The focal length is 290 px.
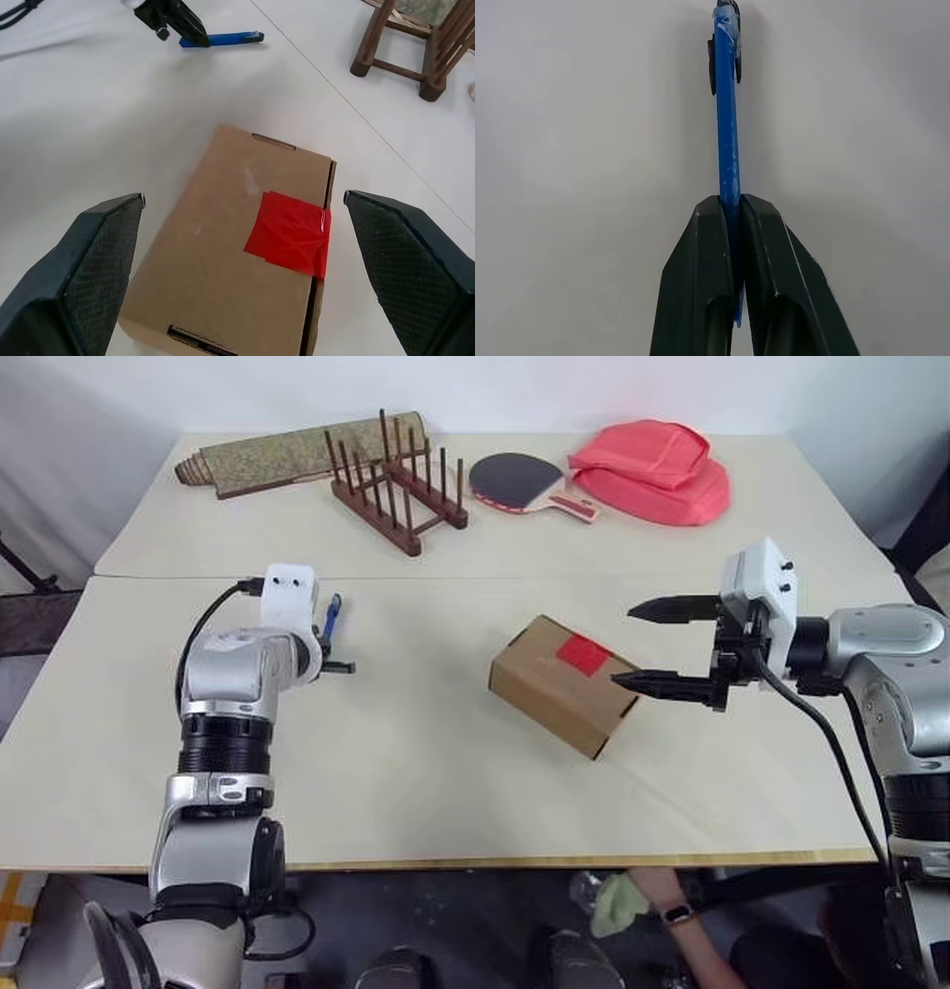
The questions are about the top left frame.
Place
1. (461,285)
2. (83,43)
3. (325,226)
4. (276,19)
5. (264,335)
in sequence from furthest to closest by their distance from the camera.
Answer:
(276,19)
(83,43)
(325,226)
(264,335)
(461,285)

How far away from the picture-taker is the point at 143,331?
0.461ft

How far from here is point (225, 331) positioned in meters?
0.132

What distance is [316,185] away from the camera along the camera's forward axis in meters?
0.193

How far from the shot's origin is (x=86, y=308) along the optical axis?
2.38 inches

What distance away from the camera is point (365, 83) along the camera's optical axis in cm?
38.8

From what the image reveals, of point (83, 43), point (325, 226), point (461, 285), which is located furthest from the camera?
point (83, 43)

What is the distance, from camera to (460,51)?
1.113 ft

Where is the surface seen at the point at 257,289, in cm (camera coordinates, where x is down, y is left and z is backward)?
(5.6, -1.2, -14.6)

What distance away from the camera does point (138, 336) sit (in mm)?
156

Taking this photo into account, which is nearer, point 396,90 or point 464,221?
point 464,221

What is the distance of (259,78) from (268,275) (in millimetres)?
272

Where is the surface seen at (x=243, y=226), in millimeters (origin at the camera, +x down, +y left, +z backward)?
(28, -6, -168)

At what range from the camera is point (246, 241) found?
6.39 inches

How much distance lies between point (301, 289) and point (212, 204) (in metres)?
0.068

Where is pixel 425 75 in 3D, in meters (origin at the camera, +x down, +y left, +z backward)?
(-0.143, -0.271, -0.407)

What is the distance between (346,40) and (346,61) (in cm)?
6.9

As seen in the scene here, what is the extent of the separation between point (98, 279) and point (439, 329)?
7.4 centimetres

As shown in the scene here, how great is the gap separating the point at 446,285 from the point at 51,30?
1.503 feet

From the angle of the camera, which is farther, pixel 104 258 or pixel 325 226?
pixel 325 226

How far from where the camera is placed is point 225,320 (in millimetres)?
135

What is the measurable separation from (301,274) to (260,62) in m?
0.308

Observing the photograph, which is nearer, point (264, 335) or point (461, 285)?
point (461, 285)
